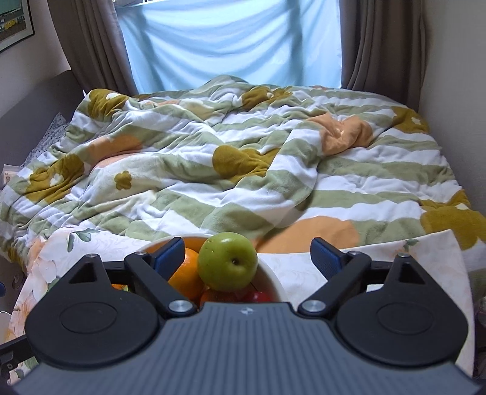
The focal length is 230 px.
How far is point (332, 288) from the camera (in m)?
0.065
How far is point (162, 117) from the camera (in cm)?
76.4
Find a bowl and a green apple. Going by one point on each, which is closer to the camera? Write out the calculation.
Bowl: at (265, 281), depth ~ 19.0 cm
Green apple: at (227, 259), depth ~ 16.9 cm
Depths: 16.9 < 19.0
Answer: green apple
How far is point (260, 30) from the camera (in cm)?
102.1
